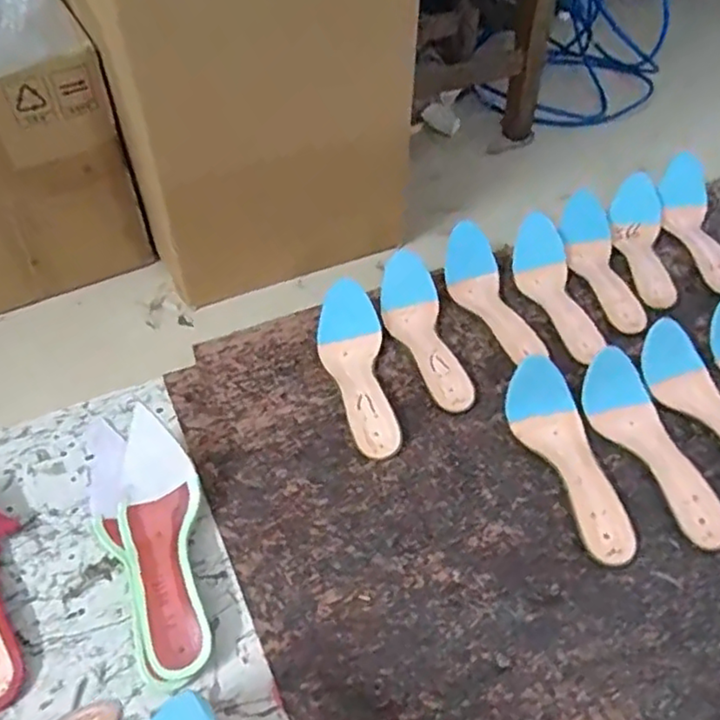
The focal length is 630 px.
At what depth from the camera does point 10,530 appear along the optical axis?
0.606m

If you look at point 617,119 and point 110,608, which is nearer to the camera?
point 110,608

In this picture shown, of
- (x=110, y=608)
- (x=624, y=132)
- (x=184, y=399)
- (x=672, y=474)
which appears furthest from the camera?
(x=624, y=132)

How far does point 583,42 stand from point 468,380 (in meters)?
0.942

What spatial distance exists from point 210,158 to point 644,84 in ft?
3.118

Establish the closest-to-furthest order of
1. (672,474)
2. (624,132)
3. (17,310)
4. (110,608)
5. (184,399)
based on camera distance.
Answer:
1. (110,608)
2. (672,474)
3. (184,399)
4. (17,310)
5. (624,132)

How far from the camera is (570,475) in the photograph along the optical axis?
646 mm

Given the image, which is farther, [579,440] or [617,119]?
[617,119]

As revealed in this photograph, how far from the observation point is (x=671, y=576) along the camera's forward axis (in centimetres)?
58.5

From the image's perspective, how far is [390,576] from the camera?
0.585m

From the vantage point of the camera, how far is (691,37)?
123.5cm

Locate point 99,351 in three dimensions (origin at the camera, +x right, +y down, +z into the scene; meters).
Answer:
(-0.331, -0.010, 0.805)

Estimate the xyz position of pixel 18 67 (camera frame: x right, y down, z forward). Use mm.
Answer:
(-335, -287, 621)

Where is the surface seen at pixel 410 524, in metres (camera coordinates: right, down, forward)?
(0.050, 0.161, 0.618)

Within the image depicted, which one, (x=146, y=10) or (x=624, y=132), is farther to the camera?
(x=624, y=132)

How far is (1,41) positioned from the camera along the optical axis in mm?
579

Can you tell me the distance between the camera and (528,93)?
3.544 ft

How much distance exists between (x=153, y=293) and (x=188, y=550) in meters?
0.369

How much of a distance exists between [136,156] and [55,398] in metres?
0.314

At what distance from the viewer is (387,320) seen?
0.794 metres

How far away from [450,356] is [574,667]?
0.342 metres

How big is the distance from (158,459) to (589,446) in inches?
17.25

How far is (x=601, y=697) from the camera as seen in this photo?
518 mm
